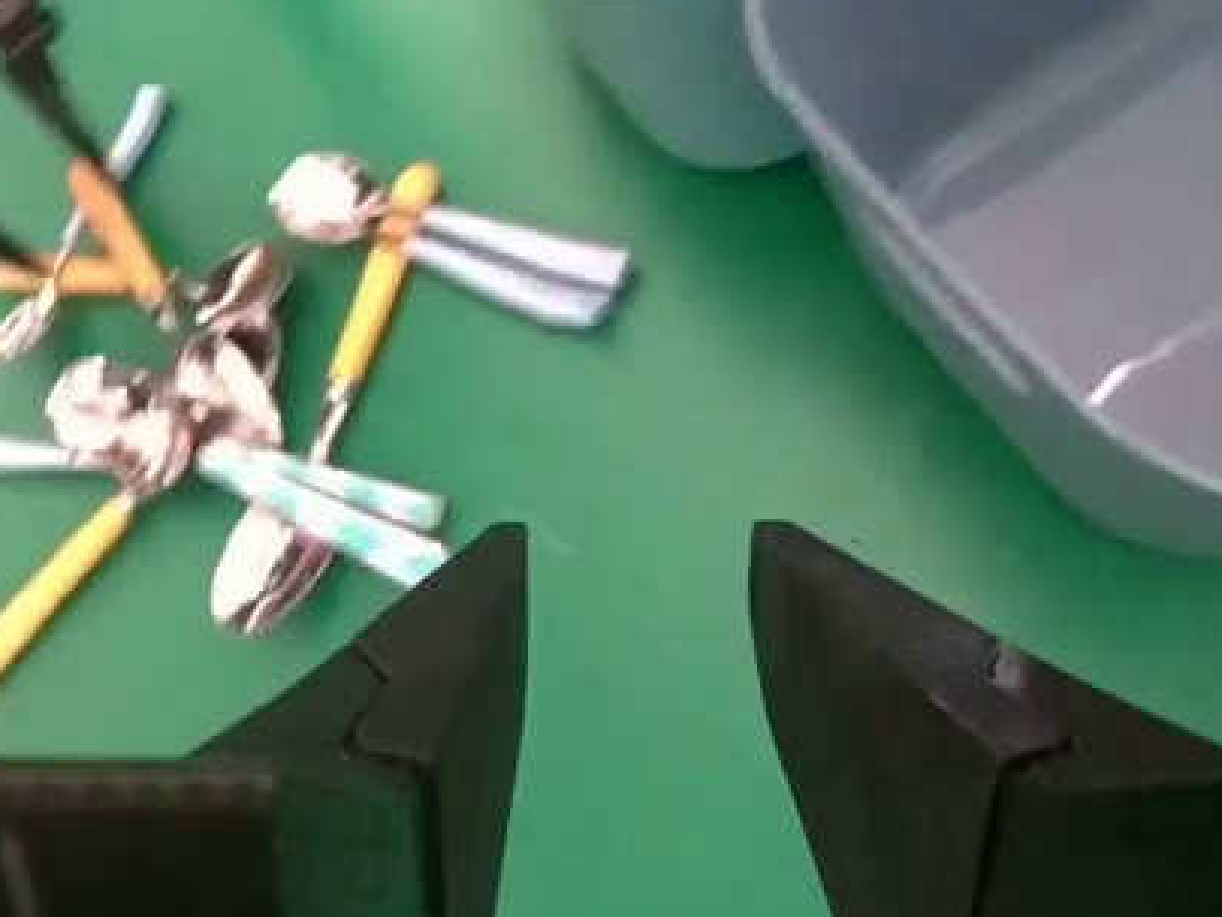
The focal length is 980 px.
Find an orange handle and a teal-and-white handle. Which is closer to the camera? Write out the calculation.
Orange handle: pixel (98, 194), depth: about 40.2 cm
Teal-and-white handle: pixel (586, 263), depth: about 34.0 cm
Comparison: 34.0 < 40.2
Closer: teal-and-white handle
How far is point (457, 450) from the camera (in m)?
0.343
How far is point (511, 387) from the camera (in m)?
0.344
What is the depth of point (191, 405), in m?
0.375
